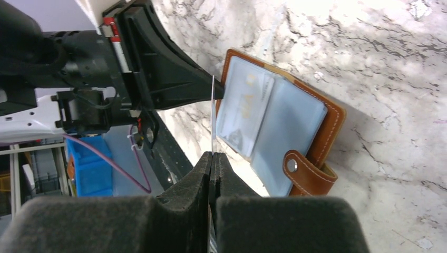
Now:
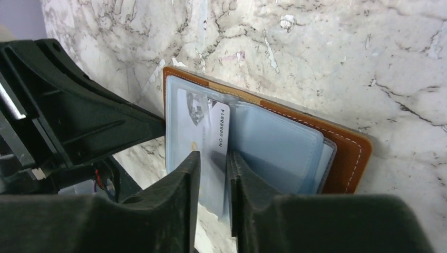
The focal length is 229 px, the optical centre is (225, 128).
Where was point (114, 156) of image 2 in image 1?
[158, 112]
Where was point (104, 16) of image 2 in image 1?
[182, 4]
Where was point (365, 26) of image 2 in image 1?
[358, 98]
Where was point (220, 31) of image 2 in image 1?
[274, 61]
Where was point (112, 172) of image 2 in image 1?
[153, 124]
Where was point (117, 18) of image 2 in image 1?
[194, 12]
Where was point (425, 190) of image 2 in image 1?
[361, 191]
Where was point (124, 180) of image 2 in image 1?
[162, 133]
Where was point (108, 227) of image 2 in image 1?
on the gripper
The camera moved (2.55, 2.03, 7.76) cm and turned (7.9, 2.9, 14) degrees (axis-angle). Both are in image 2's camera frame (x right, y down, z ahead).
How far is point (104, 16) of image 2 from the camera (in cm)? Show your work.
In image 1: (182, 4)
Lens distortion: small
Without the rotation = (182, 4) rotated by (-7.9, -2.9, -14) degrees = (149, 55)
Parallax in x = 149 − 104 = 45 px
Pixels from centre = 149 − 225 = -76 px
Depth = (focal length × move right − pixels from centre × move ahead) / parallax = (229 × 2.55 − (-76) × 7.76) / 45 = (583.95 − (-589.76)) / 45 = 1173.71 / 45 = 26.1 cm
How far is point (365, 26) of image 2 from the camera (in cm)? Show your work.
In image 1: (358, 98)
Lens distortion: small
Without the rotation = (358, 98) rotated by (-7.9, -2.9, -14) degrees = (334, 101)
Parallax in y = 101 − 26 = 75 px
Pixels from centre = 101 − 128 = -27 px
Depth = (focal length × move down − pixels from centre × move ahead) / parallax = (229 × 2.03 − (-27) × 7.76) / 75 = (464.87 − (-209.52)) / 75 = 674.39 / 75 = 9.0 cm
